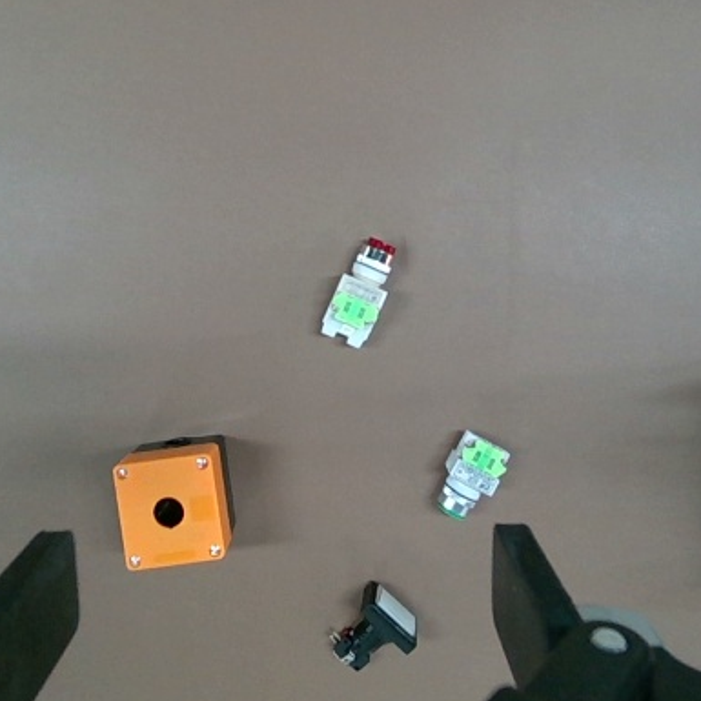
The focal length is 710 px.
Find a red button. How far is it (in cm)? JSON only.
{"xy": [359, 295], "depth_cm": 53.7}
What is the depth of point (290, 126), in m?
0.558
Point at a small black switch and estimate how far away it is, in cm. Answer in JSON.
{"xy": [374, 629], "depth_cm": 53.8}
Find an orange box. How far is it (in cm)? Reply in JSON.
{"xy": [175, 505], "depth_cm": 50.9}
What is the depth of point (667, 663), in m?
0.104
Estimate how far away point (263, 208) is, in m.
0.559
